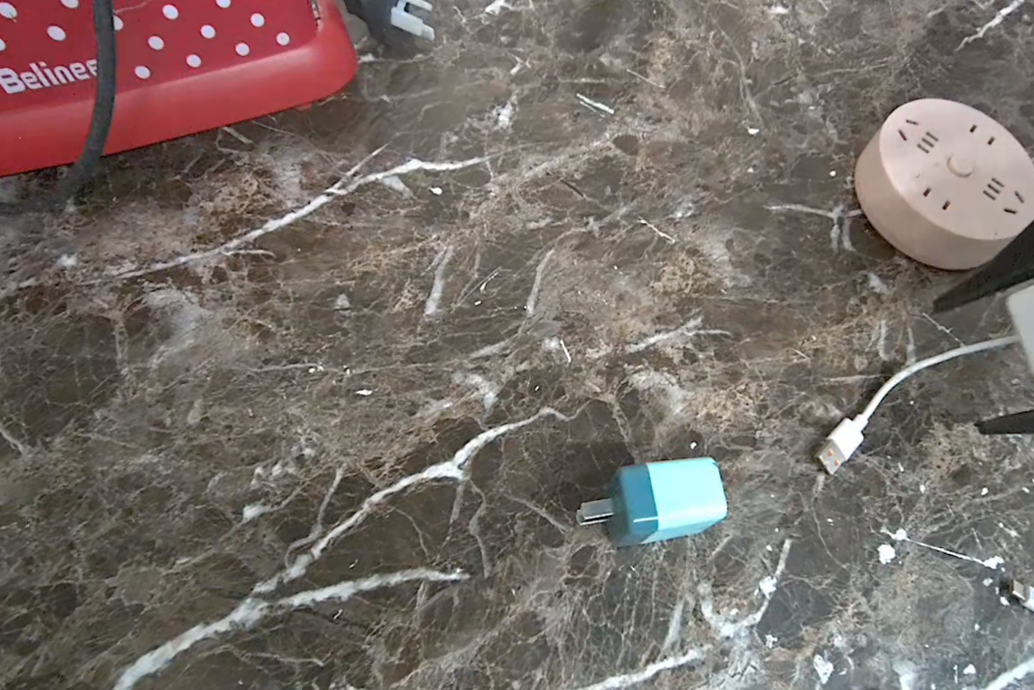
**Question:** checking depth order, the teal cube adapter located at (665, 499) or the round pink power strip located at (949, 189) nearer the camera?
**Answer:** The teal cube adapter, by the look of it.

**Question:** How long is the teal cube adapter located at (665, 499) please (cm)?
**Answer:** Estimated 6.2 centimetres.

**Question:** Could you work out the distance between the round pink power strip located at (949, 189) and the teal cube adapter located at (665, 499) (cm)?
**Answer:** ~25.6 centimetres

